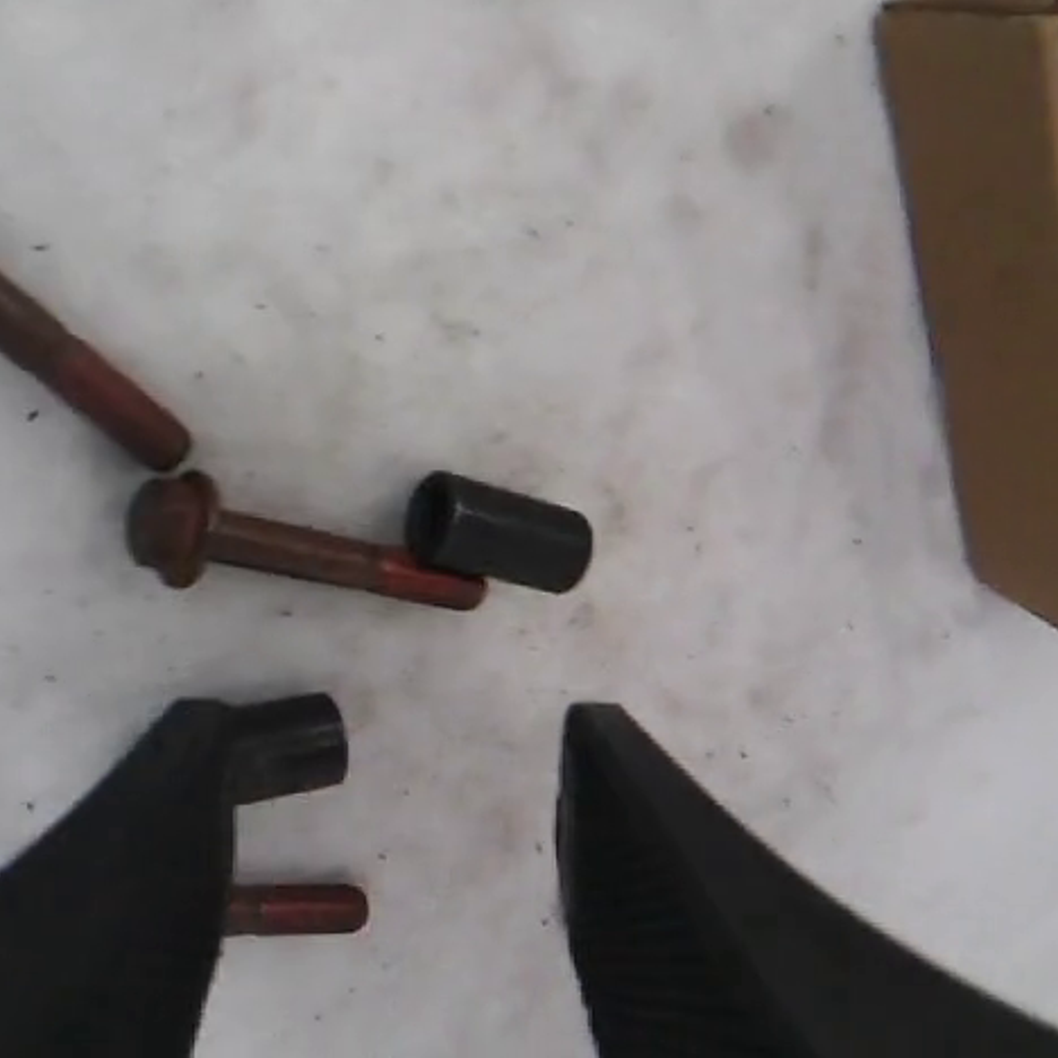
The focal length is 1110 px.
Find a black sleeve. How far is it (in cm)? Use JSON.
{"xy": [498, 532], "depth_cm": 21.0}
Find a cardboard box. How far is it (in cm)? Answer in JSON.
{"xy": [1013, 313], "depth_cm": 23.2}
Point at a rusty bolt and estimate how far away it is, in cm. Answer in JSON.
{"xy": [292, 545], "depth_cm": 19.9}
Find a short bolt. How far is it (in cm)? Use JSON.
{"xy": [295, 905], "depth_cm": 22.8}
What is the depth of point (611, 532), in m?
0.240
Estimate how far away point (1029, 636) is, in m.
0.314
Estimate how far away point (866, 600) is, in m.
0.281
